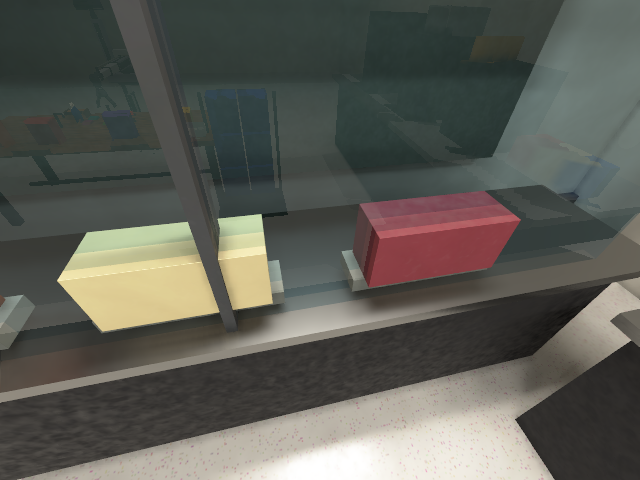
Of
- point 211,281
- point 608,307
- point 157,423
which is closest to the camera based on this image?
point 211,281

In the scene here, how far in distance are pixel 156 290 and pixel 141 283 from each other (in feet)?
0.136

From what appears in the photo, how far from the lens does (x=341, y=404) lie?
1.624 metres

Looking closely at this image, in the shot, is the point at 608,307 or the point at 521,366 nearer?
the point at 521,366

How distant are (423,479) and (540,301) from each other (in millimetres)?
1046

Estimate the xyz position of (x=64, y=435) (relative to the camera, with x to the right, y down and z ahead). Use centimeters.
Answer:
(-105.7, 80.9, 115.5)

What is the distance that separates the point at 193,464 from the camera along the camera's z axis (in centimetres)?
139.8

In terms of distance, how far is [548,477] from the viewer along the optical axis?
4.599 ft

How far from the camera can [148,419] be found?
4.041 ft

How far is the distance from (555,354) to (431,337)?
124.5cm

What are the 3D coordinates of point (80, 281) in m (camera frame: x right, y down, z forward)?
(-0.568, 0.098, 0.662)

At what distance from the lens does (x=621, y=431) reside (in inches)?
42.82

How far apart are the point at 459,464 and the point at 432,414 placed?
237mm

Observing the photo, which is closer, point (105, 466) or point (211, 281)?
point (211, 281)

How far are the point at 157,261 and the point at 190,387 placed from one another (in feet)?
2.300

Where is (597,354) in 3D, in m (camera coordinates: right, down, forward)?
(1.894, 0.782, 1.907)

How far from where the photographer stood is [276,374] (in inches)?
48.24

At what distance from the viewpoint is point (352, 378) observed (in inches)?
57.00

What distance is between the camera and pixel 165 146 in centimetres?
50.1

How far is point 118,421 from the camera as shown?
3.876 ft

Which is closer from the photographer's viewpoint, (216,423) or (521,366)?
(216,423)

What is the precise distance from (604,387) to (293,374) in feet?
4.182

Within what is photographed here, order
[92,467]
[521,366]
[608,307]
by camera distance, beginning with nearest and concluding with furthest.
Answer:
[92,467] → [521,366] → [608,307]
